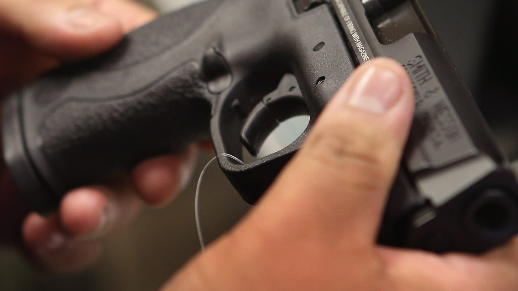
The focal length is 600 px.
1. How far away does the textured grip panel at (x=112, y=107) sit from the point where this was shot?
7.0 in
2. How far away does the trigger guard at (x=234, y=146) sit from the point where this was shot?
6.7 in
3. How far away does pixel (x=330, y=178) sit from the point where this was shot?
4.6 in
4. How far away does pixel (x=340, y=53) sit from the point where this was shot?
5.9 in
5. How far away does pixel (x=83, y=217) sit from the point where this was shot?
8.1 in
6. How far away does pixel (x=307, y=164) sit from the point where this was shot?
4.7 in
